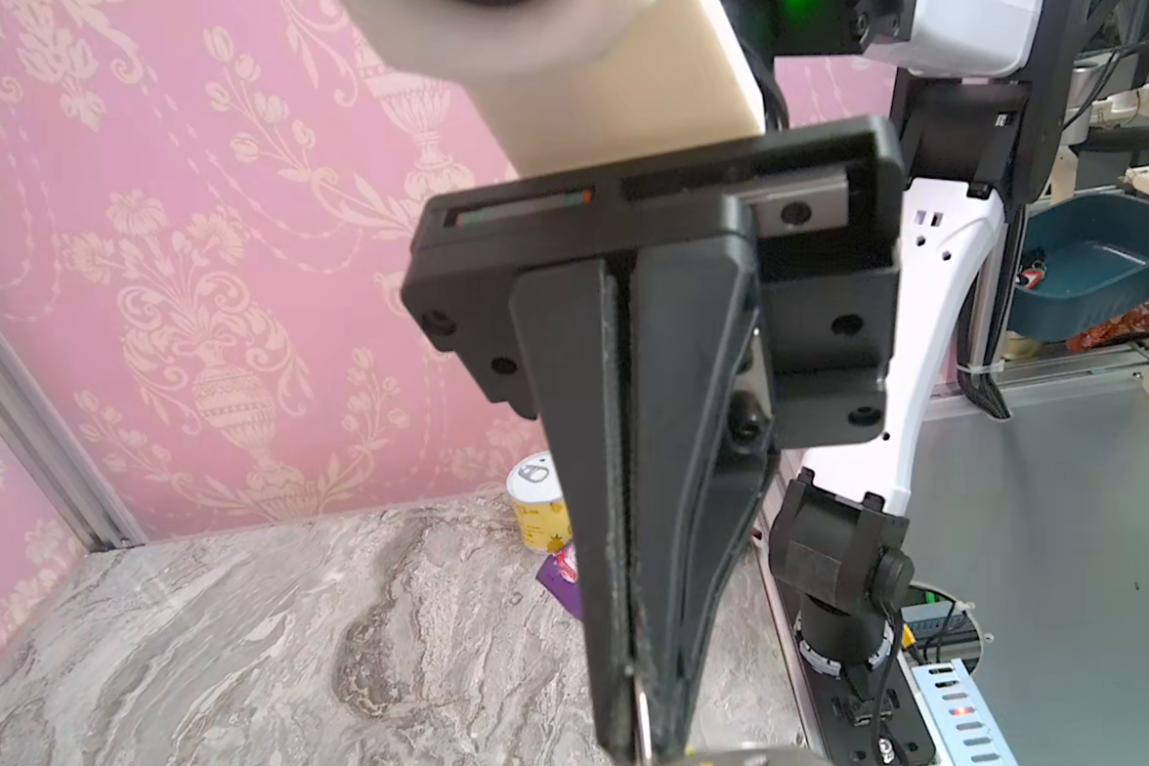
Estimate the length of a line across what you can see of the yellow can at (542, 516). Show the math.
Real size ≈ 8.8 cm
Edges: (524, 459), (553, 552)
Size in pixels = √((553 − 524)² + (552 − 459)²) = 97 px
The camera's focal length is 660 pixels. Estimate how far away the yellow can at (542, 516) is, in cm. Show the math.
Depth = focal length × real size ÷ size in pixels = 660 × 8.8 ÷ 97 = 59.9 cm
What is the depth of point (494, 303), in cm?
13.6
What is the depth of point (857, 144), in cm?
12.3
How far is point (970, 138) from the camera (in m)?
0.40
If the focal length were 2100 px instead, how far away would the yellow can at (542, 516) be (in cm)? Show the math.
Depth = focal length × real size ÷ size in pixels = 2100 × 8.8 ÷ 97 = 190.5 cm
